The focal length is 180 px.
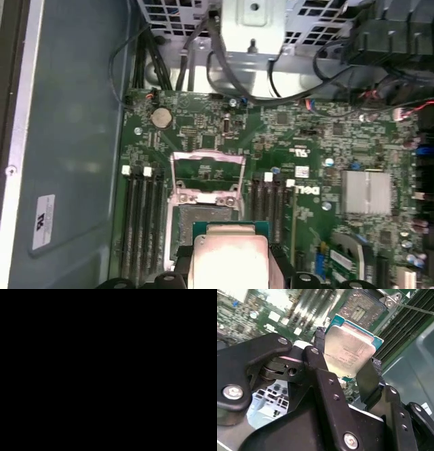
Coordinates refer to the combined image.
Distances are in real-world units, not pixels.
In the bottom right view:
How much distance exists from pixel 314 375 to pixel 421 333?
0.222 meters

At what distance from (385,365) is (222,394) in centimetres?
26.1

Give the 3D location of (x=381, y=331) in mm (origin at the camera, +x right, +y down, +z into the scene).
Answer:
(80, -55, 254)

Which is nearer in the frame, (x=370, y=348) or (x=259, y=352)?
(x=259, y=352)

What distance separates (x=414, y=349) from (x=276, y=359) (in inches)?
8.56

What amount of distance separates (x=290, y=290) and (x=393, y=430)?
21.4cm

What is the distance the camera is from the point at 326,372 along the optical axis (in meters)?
0.091

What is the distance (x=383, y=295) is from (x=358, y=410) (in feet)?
0.601

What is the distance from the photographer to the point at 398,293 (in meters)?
0.222

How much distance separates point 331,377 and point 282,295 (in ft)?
0.618

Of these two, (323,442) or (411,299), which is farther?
(411,299)

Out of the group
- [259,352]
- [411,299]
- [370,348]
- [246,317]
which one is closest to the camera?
[259,352]

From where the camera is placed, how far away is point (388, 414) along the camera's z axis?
94 mm

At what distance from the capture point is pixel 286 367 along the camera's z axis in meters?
0.103

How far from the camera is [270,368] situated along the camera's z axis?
3.91 inches

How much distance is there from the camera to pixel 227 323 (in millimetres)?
265

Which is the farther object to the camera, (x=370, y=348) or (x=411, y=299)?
(x=411, y=299)

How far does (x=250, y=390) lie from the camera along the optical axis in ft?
0.221

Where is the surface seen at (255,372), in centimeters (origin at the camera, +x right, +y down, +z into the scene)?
(-3.4, 0.1, 8.7)

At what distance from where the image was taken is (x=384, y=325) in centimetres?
24.8

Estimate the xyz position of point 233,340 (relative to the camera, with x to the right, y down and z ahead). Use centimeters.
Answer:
(-14.3, -4.6, 28.2)

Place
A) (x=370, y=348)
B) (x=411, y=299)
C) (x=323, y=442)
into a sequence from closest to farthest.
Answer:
(x=323, y=442) → (x=370, y=348) → (x=411, y=299)

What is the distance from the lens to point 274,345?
97 mm
